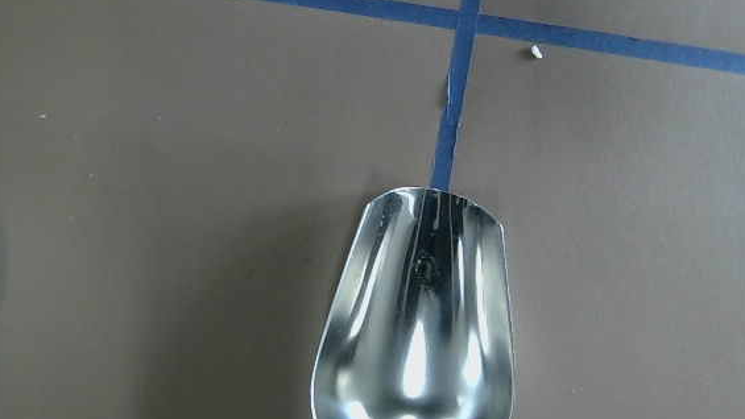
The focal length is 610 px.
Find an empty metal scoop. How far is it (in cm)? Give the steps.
Location: (417, 361)
Endpoints: (315, 359), (513, 359)
Apparent span = 513 - 315 = 198 px
True span ≈ 9.8 cm
Distance = focal length * true span / apparent span = 610 * 9.8 / 198 = 30.2 cm
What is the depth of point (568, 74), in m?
0.317
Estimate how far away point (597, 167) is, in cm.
32.0
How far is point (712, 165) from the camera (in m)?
0.318
